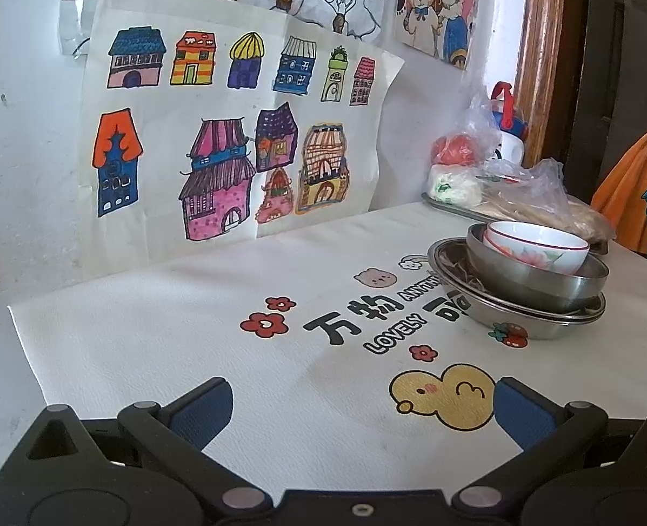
distance camera the surface at (386, 102)
[A] 52.7 cm
[B] 24.5 cm
[A]
Report the point-to-point distance between the surface at (555, 93) and the surface at (53, 162).
[A] 82.4 cm
[B] 43.9 cm
[C] 154.8 cm
[D] 23.4 cm
[A]
distance camera the surface at (98, 413)
[A] 18.2 cm
[B] 38.5 cm
[A]
Is the surface at (205, 125) or the surface at (555, 93) the nearer one?
[A] the surface at (555, 93)
[B] the surface at (205, 125)
[B]
Give me the range from the camera to the surface at (242, 423).
[A] 72.6 cm
[B] 140.6 cm
[C] 37.5 cm
[D] 19.3 cm
[D]
Depth estimate for the surface at (256, 14), please.
[A] 7.8 cm
[B] 3.8 cm
[C] 15.9 cm
[D] 32.6 cm
[D]
What distance separates the surface at (53, 162) from the camera?
[A] 12.2 cm
[B] 17.4 cm
[C] 24.8 cm
[C]
How far would I have to move to get from the surface at (386, 102) to the surface at (256, 14) in a straight line?
[A] 25.2 cm
[B] 12.1 cm
[A]
